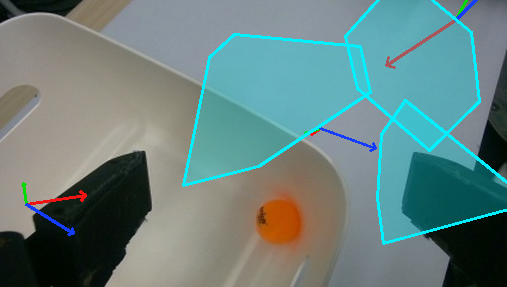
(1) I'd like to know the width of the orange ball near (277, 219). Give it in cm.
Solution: 4.3
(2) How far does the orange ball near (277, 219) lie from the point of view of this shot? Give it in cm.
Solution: 25.9
